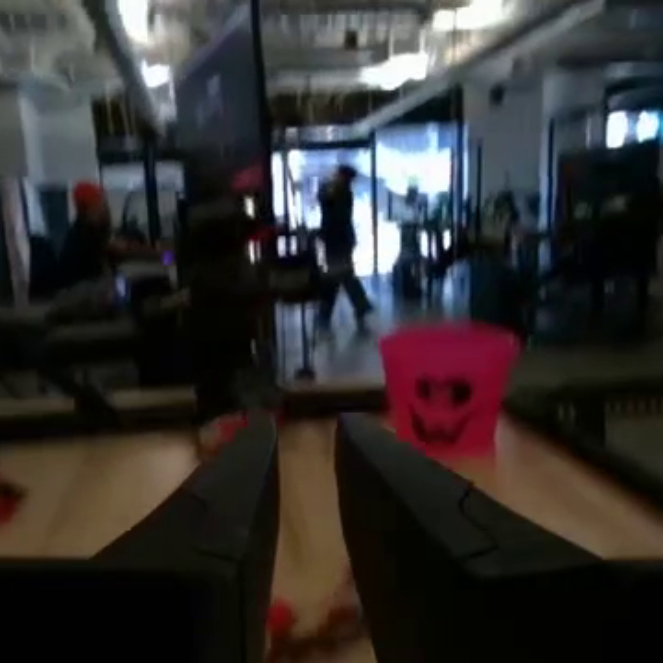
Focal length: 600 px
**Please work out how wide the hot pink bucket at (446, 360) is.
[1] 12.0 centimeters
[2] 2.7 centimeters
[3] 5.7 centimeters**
[1]

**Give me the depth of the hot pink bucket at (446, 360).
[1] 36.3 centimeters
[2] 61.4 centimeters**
[2]

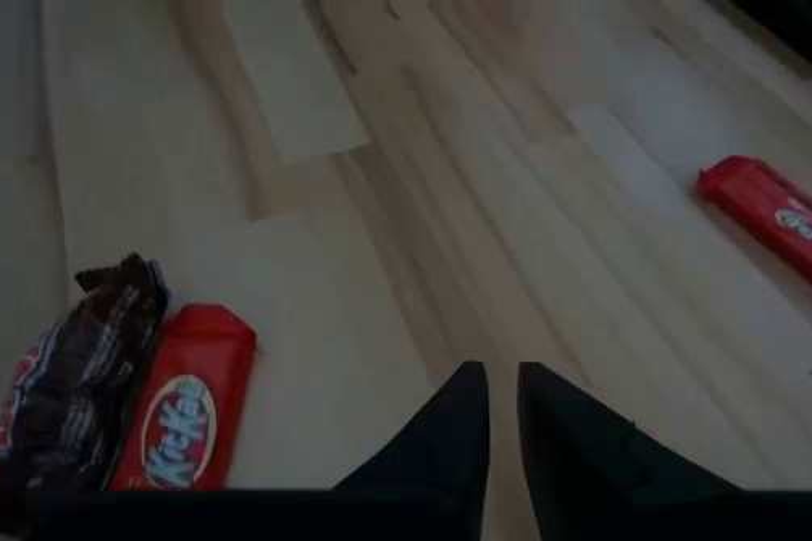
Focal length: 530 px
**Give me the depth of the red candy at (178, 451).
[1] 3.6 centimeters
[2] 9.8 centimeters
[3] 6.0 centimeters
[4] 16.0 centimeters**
[4]

